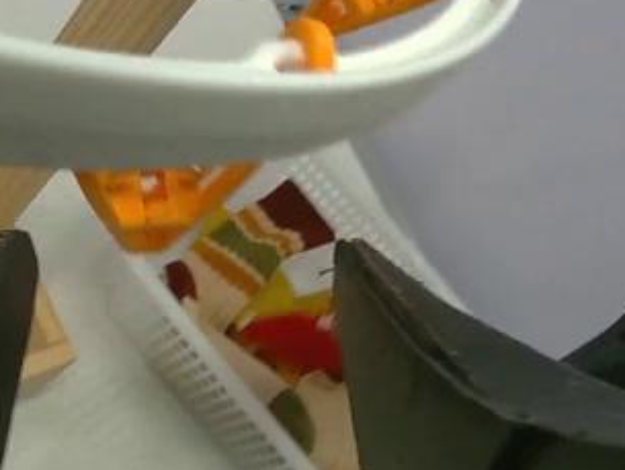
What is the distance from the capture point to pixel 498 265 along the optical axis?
919 mm

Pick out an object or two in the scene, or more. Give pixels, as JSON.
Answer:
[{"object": "orange clip", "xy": [171, 206]}]

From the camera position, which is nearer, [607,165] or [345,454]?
[345,454]

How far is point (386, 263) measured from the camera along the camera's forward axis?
0.429 feet

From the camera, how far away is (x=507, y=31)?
34.63 inches

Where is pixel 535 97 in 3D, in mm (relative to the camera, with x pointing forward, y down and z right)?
(867, -145, 231)

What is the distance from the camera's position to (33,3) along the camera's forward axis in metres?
0.735

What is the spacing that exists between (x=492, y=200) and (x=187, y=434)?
0.454m

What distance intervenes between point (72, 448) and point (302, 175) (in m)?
0.319

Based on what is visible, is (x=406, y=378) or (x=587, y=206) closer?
(x=406, y=378)

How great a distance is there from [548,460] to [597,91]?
82.2cm

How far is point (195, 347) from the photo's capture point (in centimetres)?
53.9

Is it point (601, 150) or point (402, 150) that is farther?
point (402, 150)

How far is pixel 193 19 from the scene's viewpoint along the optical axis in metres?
0.887

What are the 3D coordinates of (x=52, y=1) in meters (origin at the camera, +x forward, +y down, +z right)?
(0.753, -0.230, -0.255)

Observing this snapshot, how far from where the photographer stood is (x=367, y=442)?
0.419 feet

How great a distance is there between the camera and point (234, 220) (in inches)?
28.51

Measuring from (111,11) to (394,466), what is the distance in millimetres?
337
